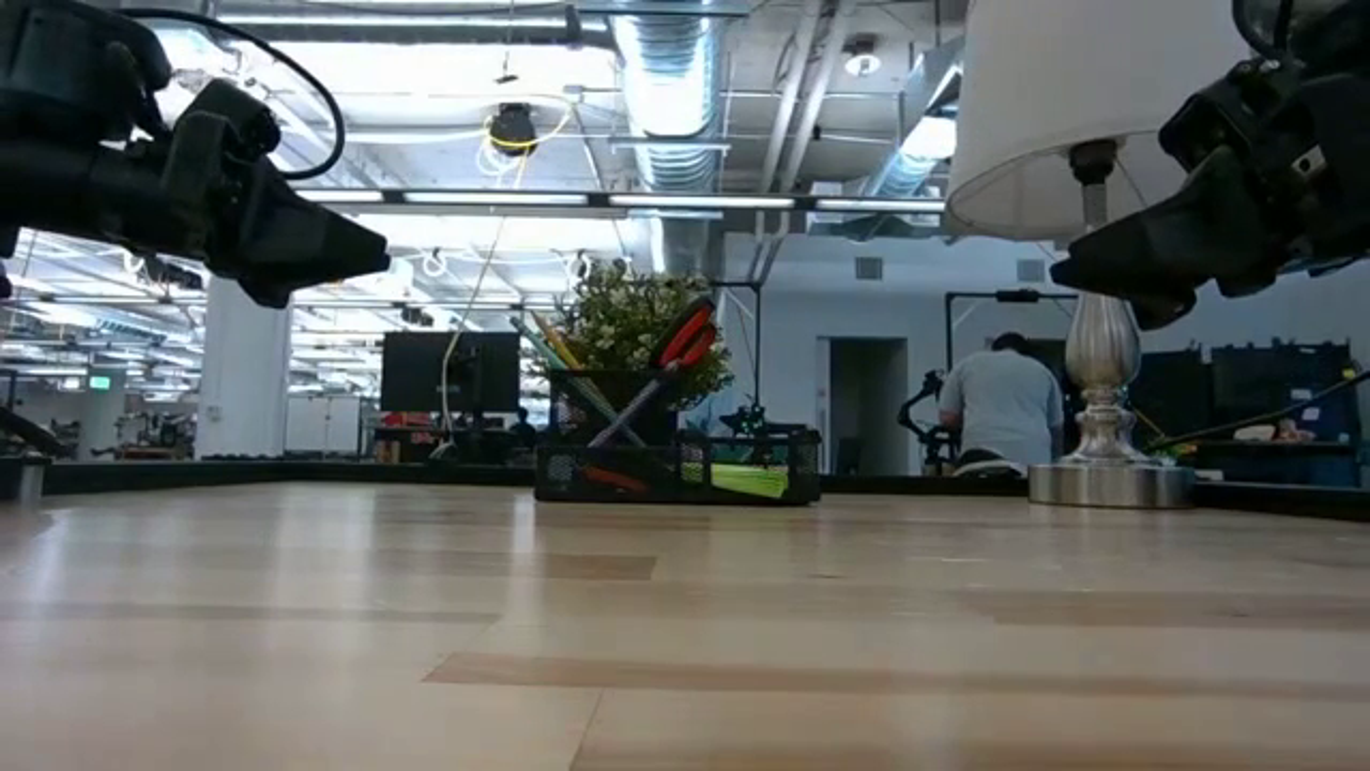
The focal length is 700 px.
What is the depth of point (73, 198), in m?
0.39
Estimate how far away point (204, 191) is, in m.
0.35
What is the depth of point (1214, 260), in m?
0.34
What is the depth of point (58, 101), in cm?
40.2
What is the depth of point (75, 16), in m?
0.40
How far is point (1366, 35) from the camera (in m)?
0.36
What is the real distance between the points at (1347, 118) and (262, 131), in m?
0.57
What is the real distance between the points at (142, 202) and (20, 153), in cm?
6.3
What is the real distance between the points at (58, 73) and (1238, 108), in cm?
64.5
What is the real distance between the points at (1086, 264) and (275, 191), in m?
0.46
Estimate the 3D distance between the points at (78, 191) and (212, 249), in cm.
6.8
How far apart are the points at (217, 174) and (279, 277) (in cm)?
11.3
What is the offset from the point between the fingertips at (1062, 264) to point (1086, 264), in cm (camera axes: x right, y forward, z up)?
0.3, -1.8, -0.3
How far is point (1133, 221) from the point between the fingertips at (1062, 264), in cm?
3.8
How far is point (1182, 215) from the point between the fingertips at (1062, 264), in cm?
5.7
